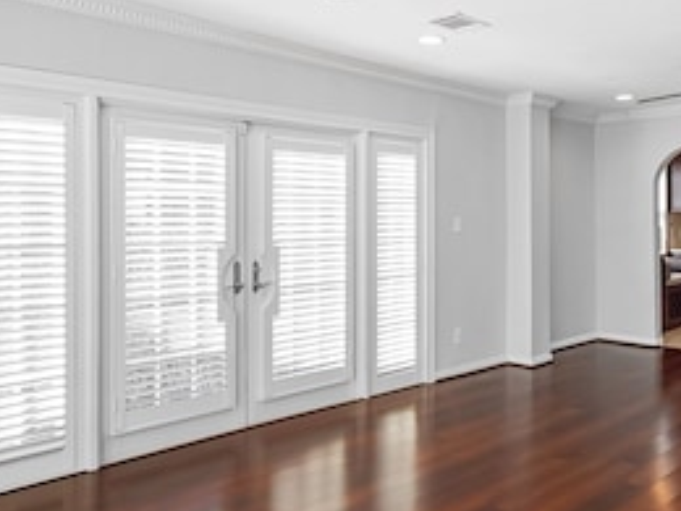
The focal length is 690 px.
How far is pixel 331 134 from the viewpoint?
16.5 ft

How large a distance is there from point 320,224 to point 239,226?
63 cm

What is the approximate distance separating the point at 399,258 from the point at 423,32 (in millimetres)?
1920

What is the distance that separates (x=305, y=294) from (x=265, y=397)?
2.34 feet

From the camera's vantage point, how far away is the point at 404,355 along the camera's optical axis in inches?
220

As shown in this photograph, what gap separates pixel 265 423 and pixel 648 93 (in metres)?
4.21

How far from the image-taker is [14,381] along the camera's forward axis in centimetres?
383

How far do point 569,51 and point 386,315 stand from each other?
241 centimetres

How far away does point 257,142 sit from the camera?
4647 mm

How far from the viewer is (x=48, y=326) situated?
3885mm

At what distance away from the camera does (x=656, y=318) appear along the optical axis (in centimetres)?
685

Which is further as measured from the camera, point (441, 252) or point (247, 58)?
point (441, 252)

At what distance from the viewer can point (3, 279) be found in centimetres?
374

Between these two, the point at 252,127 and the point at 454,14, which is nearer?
the point at 454,14

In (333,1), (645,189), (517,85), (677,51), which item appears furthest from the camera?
(645,189)

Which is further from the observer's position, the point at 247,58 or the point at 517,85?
the point at 517,85

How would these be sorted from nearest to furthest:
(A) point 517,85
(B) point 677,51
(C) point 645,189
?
(B) point 677,51
(A) point 517,85
(C) point 645,189

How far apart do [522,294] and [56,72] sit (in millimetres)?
4124

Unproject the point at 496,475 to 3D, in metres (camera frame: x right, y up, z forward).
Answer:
(0.86, -1.16, 3.70)

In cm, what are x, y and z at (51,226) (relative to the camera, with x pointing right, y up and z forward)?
(-143, 17, 385)

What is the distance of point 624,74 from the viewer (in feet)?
16.6

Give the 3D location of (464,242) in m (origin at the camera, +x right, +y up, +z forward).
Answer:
(1.12, 0.13, 5.93)

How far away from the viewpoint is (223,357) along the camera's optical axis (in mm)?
4597
